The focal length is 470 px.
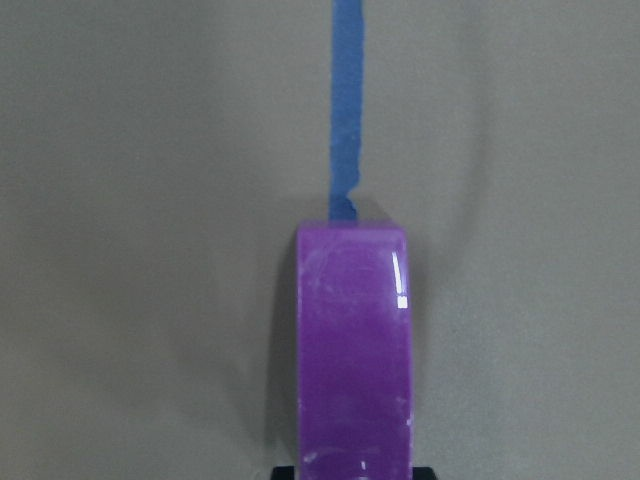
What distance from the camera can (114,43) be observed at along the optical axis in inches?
5.57

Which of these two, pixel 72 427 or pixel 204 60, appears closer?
pixel 204 60

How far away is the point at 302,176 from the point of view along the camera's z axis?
0.150 meters

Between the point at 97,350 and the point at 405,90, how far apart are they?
0.134 meters

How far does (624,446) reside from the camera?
6.63 inches

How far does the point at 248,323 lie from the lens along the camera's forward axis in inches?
6.22

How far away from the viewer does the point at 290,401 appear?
16.3 centimetres

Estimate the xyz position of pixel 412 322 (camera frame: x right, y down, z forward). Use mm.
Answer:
(31, 27, 159)

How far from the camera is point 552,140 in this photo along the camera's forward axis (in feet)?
0.489

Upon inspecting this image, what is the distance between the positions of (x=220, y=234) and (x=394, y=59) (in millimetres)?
78

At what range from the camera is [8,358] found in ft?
0.521

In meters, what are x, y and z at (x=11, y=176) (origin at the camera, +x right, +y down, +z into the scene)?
(-0.099, -0.021, 0.148)

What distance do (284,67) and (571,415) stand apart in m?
0.155

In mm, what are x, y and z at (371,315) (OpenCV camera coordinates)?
(14, 20, 126)

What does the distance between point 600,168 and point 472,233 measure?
0.046 meters

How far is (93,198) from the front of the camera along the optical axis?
0.150 metres

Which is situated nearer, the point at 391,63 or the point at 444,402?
the point at 391,63

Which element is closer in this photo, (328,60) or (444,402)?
(328,60)

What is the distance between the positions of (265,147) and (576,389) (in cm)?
13.7

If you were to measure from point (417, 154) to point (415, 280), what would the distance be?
0.042 metres

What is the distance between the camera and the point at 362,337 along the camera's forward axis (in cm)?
12.5
